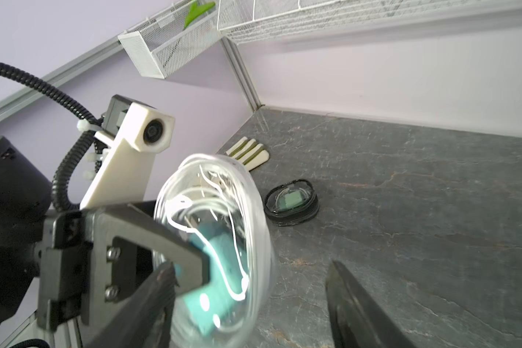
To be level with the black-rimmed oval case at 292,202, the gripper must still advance 306 millimetres.
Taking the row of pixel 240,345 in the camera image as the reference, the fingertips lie above it.
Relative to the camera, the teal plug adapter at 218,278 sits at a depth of 133 millimetres.
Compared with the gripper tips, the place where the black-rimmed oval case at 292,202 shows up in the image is higher.
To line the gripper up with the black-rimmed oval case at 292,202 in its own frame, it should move 82 millimetres to the right and 222 millimetres down.
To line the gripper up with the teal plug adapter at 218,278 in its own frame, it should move 17 millimetres to the left and 35 millimetres down.
